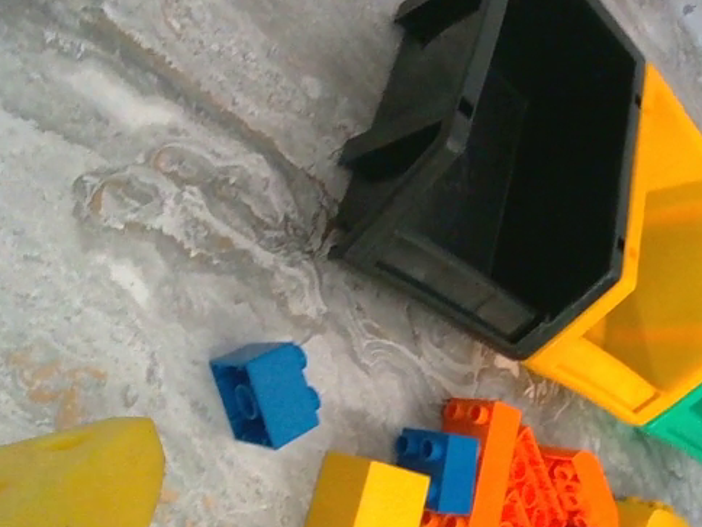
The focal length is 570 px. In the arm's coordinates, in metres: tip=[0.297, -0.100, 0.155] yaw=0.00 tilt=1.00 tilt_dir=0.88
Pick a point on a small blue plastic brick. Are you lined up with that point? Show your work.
Small blue plastic brick: pixel (270, 401)
Going straight down, the gripper lands at: (151, 417)
Error right in the image ≈ 0.028 m
Error up in the image ≈ 0.006 m
Image right, in the arm's axes = (cos(yaw), sin(yaw)) = (cos(0.00), sin(0.00)) = (1.000, 0.000)
Image up, in the arm's axes = (-sin(yaw), cos(yaw)) = (0.000, 1.000)
Move = error right · image right + error up · image up = 0.028 · (1.000, 0.000) + 0.006 · (0.000, 1.000) = (0.028, 0.006) m
Goal = tip + move = (0.297, -0.100) + (0.028, 0.006) = (0.325, -0.094) m
Distance to move = √(0.028² + 0.006²) = 0.029 m
Lined up (within 0.02 m)? 0.029 ≥ 0.02, so no
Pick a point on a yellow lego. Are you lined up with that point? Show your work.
Yellow lego: pixel (366, 507)
Going straight down, the gripper lands at: (151, 417)
Error right in the image ≈ 0.070 m
Error up in the image ≈ -0.033 m
Image right, in the arm's axes = (cos(yaw), sin(yaw)) = (cos(0.00), sin(0.00)) = (1.000, 0.000)
Image up, in the arm's axes = (-sin(yaw), cos(yaw)) = (0.000, 1.000)
Move = error right · image right + error up · image up = 0.070 · (1.000, 0.000) + (-0.033) · (0.000, 1.000) = (0.070, -0.033) m
Goal = tip + move = (0.297, -0.100) + (0.070, -0.033) = (0.367, -0.133) m
Distance to move = √(0.070² + (-0.033)²) = 0.077 m
Lined up (within 0.02 m)? 0.077 ≥ 0.02, so no
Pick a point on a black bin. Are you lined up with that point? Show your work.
Black bin: pixel (485, 205)
Going straight down, the gripper lands at: (151, 417)
Error right in the image ≈ 0.163 m
Error up in the image ≈ 0.110 m
Image right, in the arm's axes = (cos(yaw), sin(yaw)) = (cos(0.00), sin(0.00)) = (1.000, 0.000)
Image up, in the arm's axes = (-sin(yaw), cos(yaw)) = (0.000, 1.000)
Move = error right · image right + error up · image up = 0.163 · (1.000, 0.000) + 0.110 · (0.000, 1.000) = (0.163, 0.110) m
Goal = tip + move = (0.297, -0.100) + (0.163, 0.110) = (0.460, 0.010) m
Distance to move = √(0.163² + 0.110²) = 0.197 m
Lined up (within 0.02 m)? 0.197 ≥ 0.02, so no
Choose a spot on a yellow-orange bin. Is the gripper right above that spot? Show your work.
Yellow-orange bin: pixel (650, 340)
Going straight down, the gripper lands at: (151, 417)
Error right in the image ≈ 0.282 m
Error up in the image ≈ 0.039 m
Image right, in the arm's axes = (cos(yaw), sin(yaw)) = (cos(0.00), sin(0.00)) = (1.000, 0.000)
Image up, in the arm's axes = (-sin(yaw), cos(yaw)) = (0.000, 1.000)
Move = error right · image right + error up · image up = 0.282 · (1.000, 0.000) + 0.039 · (0.000, 1.000) = (0.282, 0.039) m
Goal = tip + move = (0.297, -0.100) + (0.282, 0.039) = (0.579, -0.061) m
Distance to move = √(0.282² + 0.039²) = 0.285 m
Lined up (within 0.02 m)? 0.285 ≥ 0.02, so no
